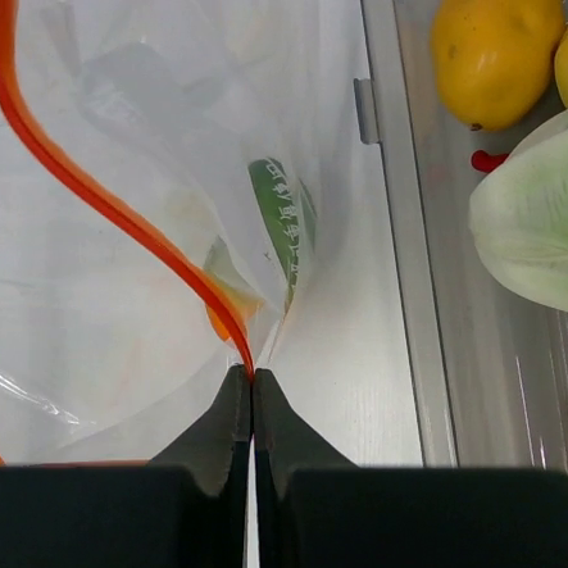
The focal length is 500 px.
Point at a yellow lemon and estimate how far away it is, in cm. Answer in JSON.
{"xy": [496, 51], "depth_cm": 24.9}
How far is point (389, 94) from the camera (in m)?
0.253
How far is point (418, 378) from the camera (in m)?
0.251
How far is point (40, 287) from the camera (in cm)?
52.7
